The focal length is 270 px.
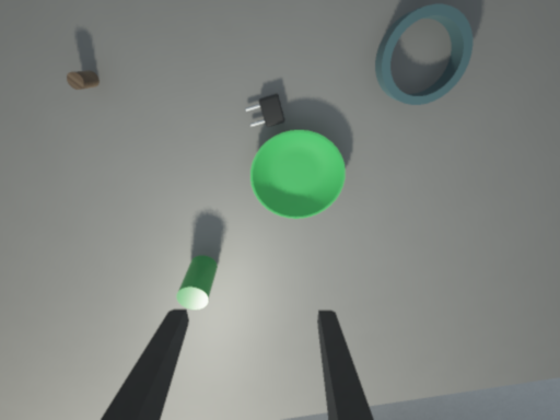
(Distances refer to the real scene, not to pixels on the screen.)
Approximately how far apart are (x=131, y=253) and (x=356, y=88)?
16.43 inches

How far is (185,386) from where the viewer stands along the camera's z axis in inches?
25.32

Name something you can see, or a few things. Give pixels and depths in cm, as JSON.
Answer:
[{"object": "cylinder", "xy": [82, 80], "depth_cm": 29.8}, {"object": "plug", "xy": [269, 111], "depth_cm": 33.0}, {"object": "bowl", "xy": [298, 174], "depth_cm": 38.0}]

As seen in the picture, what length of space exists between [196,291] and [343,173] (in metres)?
0.265

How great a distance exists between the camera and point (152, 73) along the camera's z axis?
32.2 cm

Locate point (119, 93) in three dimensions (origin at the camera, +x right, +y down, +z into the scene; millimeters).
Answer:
(-194, -141, 333)

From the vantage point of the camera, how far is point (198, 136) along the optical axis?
0.358 meters

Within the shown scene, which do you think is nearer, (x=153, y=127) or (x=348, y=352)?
(x=348, y=352)

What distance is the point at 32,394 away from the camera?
65.7cm

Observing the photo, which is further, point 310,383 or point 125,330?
point 310,383

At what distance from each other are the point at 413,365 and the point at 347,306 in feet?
0.828

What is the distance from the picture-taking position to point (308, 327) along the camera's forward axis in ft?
1.781

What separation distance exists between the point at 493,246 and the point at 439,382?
391 mm

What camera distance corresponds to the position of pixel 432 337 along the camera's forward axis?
0.559 metres

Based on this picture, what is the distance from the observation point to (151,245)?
1.456ft

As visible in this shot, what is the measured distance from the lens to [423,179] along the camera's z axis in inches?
15.33

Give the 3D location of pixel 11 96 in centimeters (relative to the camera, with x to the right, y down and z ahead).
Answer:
(-32.6, -13.8, 33.4)
